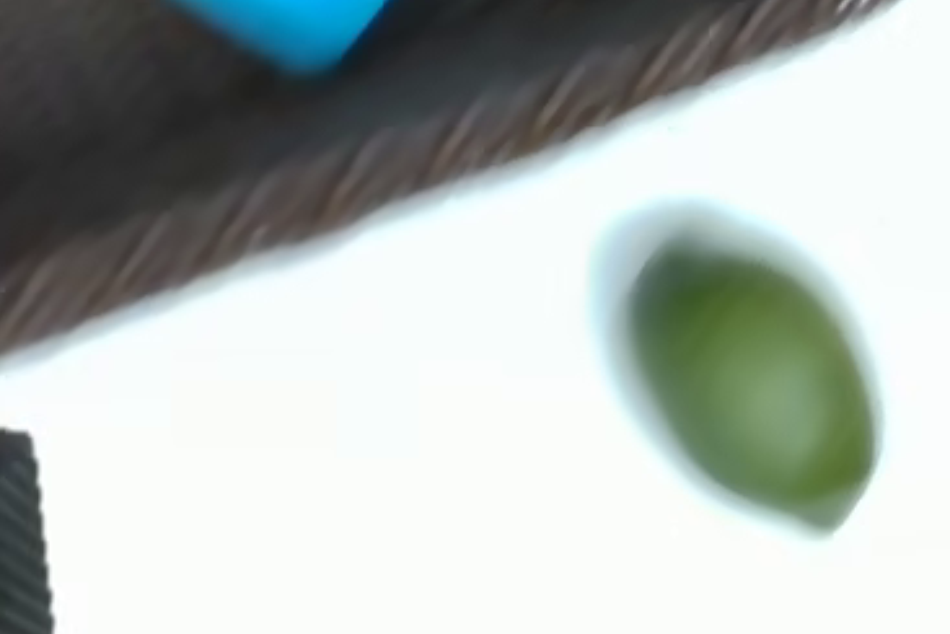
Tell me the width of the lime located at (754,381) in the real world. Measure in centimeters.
roughly 4.8 centimeters

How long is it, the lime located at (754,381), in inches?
roughly 2.9 inches

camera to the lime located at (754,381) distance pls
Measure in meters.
roughly 0.348 meters

